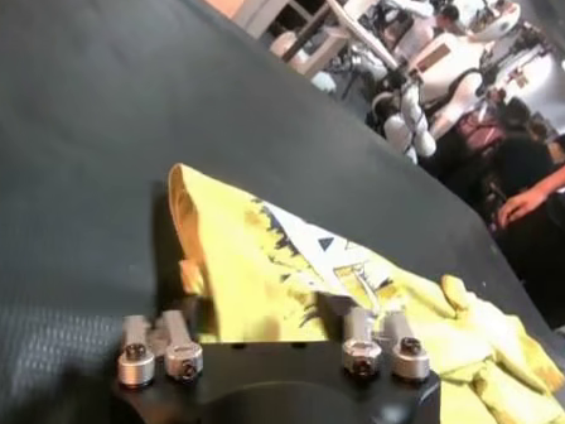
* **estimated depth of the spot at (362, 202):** 20 in
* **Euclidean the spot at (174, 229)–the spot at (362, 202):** 12 in
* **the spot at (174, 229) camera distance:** 10 in
